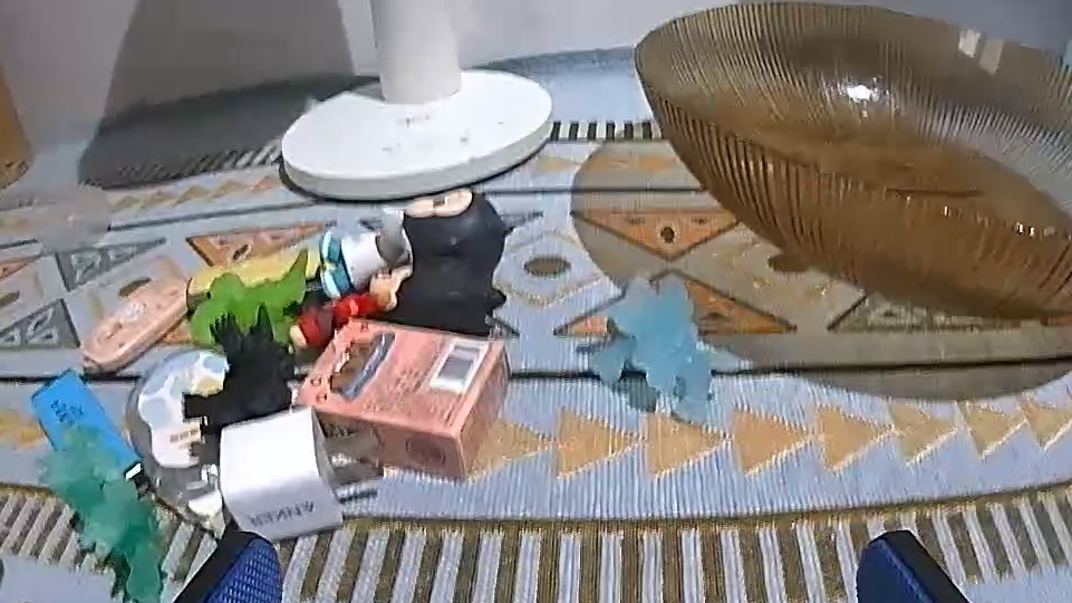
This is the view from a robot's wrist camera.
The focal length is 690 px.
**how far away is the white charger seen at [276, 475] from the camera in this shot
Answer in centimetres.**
Somewhere near 16.5 cm.

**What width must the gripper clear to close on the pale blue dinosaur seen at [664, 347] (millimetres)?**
Something like 36 mm.

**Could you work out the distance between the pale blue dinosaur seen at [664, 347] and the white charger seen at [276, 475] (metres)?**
About 0.124 m, straight-line.

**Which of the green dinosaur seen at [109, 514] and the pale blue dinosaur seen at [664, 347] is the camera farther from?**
It's the pale blue dinosaur.

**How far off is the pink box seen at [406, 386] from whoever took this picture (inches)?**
Close to 7.8 in.

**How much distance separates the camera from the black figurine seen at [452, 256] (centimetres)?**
Around 24.0 cm.

